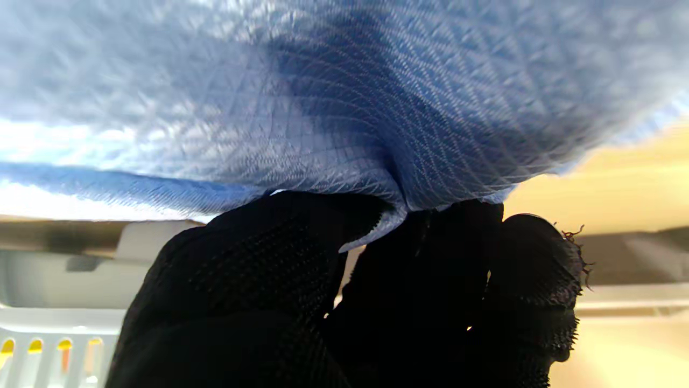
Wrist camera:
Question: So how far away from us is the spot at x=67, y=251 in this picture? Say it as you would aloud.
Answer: Eight inches

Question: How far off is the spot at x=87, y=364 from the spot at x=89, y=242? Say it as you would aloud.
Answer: Three inches

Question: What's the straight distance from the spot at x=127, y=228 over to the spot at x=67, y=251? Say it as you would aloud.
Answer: Two inches

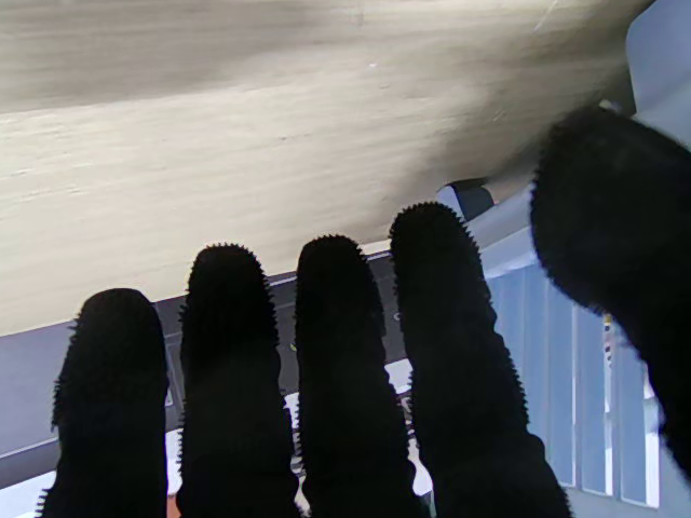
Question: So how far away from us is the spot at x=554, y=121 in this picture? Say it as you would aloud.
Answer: Twelve inches

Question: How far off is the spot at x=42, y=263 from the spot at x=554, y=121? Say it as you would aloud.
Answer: Ten inches

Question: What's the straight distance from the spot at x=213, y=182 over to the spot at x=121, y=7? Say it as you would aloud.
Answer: Five inches

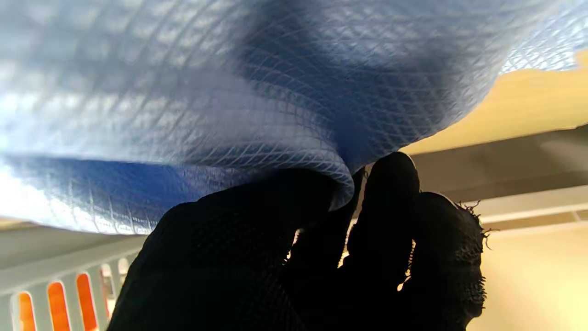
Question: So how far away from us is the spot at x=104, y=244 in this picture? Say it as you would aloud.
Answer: Eight inches

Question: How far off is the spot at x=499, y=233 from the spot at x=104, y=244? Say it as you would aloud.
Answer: Twenty inches

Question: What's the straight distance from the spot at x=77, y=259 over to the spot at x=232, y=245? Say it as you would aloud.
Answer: Seven inches

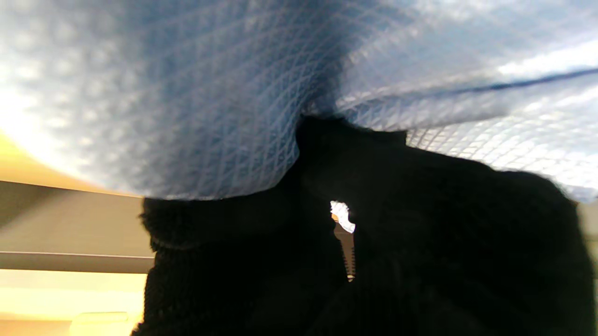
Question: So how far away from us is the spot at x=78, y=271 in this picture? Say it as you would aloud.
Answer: Seventeen inches

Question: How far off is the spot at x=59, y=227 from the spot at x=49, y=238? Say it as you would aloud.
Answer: One inch

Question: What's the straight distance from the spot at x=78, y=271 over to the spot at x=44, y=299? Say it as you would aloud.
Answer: Two inches

